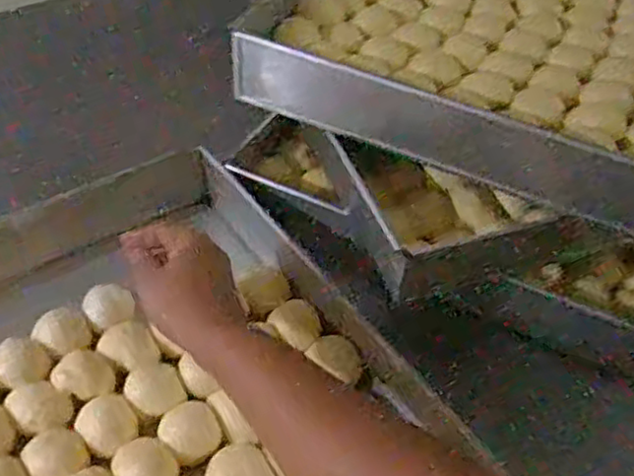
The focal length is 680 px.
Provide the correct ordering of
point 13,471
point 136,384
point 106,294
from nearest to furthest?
point 13,471
point 136,384
point 106,294

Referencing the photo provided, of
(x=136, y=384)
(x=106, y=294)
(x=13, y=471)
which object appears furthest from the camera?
(x=106, y=294)

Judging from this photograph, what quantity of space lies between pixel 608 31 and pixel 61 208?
567mm

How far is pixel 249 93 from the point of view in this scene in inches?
22.90

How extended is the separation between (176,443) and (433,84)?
0.356 meters

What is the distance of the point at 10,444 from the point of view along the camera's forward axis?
478 millimetres

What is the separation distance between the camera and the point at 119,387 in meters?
0.513

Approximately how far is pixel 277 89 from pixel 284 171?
0.434ft

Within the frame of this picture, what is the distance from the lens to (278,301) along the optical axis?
56.5 cm

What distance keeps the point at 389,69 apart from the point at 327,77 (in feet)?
0.291

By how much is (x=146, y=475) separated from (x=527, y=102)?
0.418 metres

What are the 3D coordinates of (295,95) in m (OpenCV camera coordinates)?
(-0.017, -0.118, 0.565)

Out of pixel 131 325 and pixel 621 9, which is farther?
pixel 621 9

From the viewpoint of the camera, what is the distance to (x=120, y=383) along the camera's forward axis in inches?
20.28

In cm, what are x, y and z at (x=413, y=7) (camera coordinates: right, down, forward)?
(9.4, -22.4, 66.8)

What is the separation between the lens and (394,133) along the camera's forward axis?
0.546 metres

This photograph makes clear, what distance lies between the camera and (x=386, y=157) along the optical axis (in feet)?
1.830

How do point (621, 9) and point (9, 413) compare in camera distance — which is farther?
point (621, 9)

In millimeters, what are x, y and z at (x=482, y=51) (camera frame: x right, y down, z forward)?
(150, -168, 620)

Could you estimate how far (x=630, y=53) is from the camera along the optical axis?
0.623 meters

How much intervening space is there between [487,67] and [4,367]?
0.468 meters

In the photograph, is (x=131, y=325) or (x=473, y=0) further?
(x=473, y=0)

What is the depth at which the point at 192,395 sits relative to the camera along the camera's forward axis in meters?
0.515
